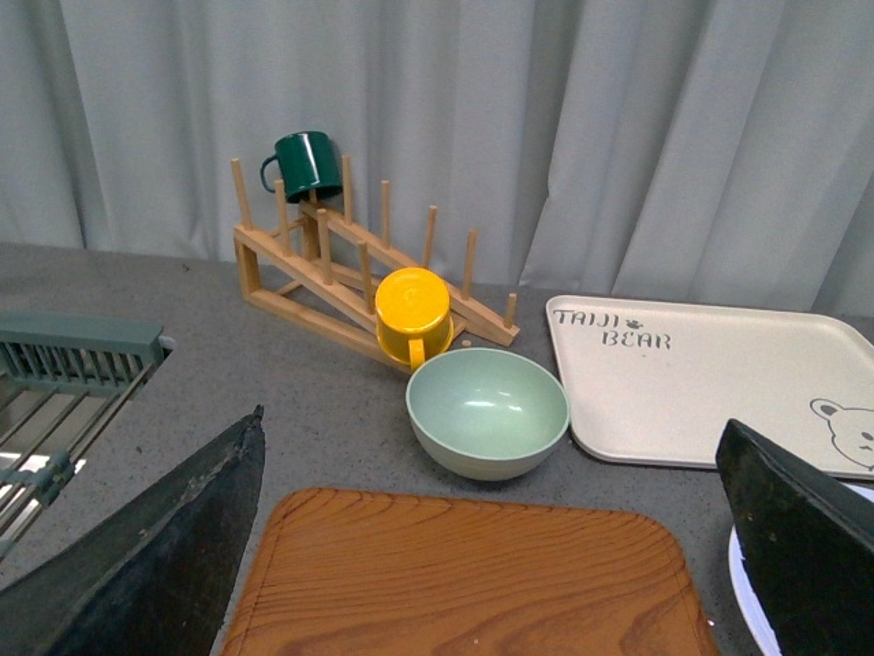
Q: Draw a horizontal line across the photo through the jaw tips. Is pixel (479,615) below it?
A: Yes.
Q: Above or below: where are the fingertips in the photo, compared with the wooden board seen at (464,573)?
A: Above.
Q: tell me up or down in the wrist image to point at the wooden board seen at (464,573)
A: Down.
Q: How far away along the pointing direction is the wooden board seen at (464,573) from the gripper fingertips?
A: 16.4 cm.
